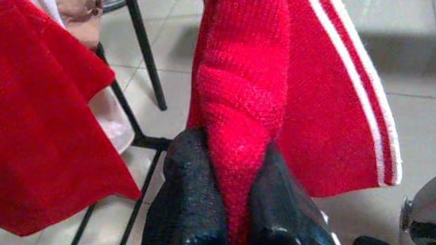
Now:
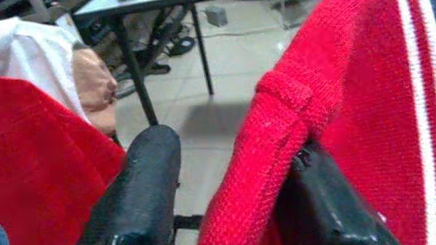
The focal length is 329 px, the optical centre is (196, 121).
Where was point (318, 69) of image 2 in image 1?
moved
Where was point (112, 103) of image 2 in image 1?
[97, 14]
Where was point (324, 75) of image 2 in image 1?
moved
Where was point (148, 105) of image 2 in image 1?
[139, 23]
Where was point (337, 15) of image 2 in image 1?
moved
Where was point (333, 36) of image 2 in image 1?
moved
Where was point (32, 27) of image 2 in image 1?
out of view
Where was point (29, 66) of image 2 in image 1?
out of view
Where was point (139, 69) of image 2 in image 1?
out of view
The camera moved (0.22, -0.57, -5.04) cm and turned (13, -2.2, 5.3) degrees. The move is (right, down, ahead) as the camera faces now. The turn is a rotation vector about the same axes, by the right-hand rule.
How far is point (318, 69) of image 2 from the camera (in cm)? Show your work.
Match in image 1: it moved, so can't triangulate
Depth by eye ~ 8.1 cm
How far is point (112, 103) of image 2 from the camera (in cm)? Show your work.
Match in image 1: (97, 14)
Lens distortion: small
Corrected for the turn = (97, 14) rotated by (-13, 2.2, -5.3) degrees = (109, 101)
Parallax in x = 109 - 112 = -3 px, too small to triangulate
Depth by eye ~ 66.6 cm
